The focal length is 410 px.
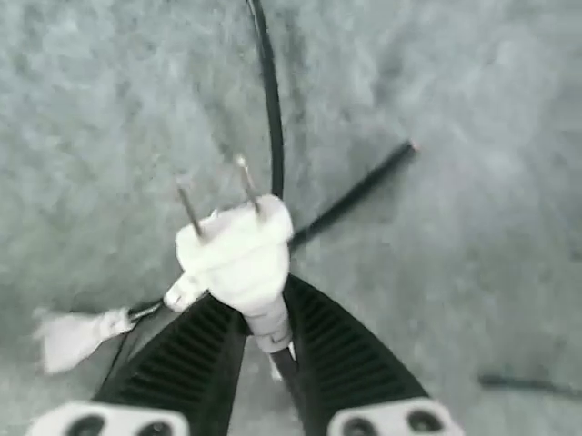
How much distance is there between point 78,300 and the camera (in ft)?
0.572

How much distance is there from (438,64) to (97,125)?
111mm

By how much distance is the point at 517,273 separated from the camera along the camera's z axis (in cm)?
15.3

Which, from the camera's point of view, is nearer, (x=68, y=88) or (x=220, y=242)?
(x=220, y=242)

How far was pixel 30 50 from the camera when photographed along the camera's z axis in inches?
5.12

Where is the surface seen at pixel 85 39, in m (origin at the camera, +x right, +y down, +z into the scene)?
(-0.066, -0.055, 0.127)

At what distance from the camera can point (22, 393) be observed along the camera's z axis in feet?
0.678

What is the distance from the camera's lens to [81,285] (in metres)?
0.171

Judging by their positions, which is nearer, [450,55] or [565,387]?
[450,55]

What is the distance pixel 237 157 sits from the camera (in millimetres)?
140

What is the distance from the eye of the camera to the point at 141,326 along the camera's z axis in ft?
0.583

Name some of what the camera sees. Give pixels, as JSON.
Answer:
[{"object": "white two-prong plug", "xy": [238, 253]}]

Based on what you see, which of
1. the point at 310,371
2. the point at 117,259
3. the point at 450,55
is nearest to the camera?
the point at 310,371

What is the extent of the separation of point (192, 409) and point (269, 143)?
84 millimetres

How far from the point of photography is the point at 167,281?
0.166m

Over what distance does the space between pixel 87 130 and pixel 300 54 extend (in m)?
0.077

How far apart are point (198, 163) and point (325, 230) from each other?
0.051 m

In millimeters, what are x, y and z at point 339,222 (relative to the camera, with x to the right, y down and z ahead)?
(15, 1, 148)
